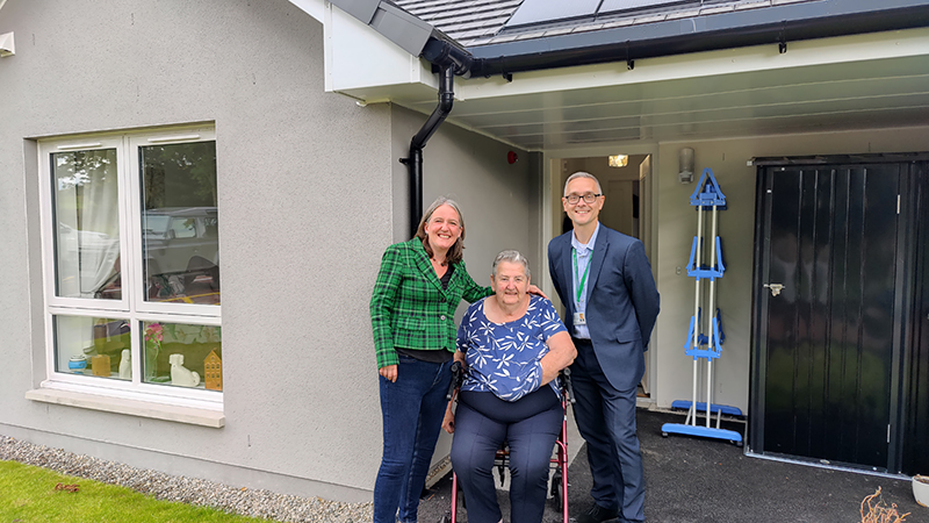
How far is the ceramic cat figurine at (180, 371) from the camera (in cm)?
422.3
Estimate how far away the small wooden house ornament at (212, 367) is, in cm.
409.4
